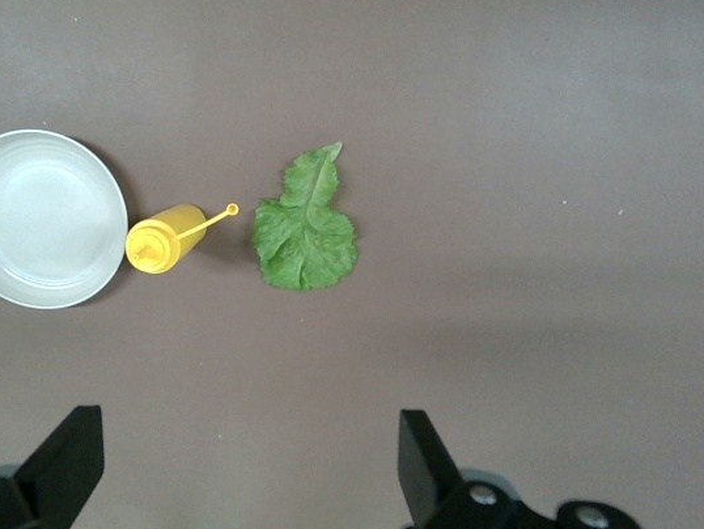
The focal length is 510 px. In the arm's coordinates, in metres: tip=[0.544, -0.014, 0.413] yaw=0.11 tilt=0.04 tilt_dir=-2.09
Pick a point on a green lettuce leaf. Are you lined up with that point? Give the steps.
Green lettuce leaf: at (304, 240)
Where the gripper would land: (283, 237)
Offset right in the image ≈ 0.023 m
Offset up in the image ≈ -0.004 m
Image right, in the arm's axes = (cos(yaw), sin(yaw)) = (cos(0.11), sin(0.11)) = (0.994, 0.110)
Image up, in the arm's axes = (-sin(yaw), cos(yaw)) = (-0.110, 0.994)
Move = offset right * image right + offset up * image up = 0.023 * (0.994, 0.110) + (-0.004) * (-0.110, 0.994) = (0.023, -0.001) m
New position = tip + move = (0.544, -0.014) + (0.023, -0.001) = (0.567, -0.015) m
Distance to move = sqrt(0.023^2 + (-0.001)^2) = 0.023 m
Lined up (within 0.02 m)? 0.023 >= 0.02, so no
